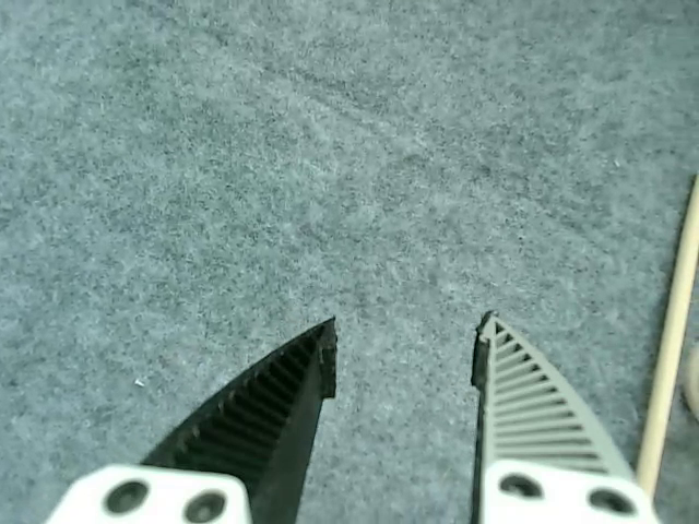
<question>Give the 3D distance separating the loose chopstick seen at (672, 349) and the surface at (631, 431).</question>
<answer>3.0 cm</answer>
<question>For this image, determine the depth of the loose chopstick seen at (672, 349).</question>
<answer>16.0 cm</answer>
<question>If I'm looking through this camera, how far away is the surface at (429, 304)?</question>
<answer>16.8 cm</answer>
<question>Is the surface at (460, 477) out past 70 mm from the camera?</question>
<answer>Yep</answer>
